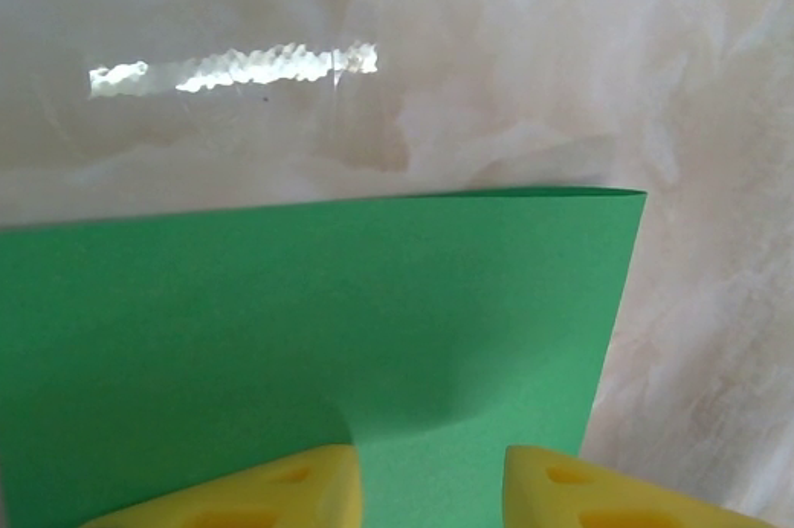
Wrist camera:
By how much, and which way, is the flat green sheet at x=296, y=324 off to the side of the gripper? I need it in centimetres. Left: 1.7 centimetres.
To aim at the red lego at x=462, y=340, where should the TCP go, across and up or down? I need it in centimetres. The camera can't see the red lego from here.
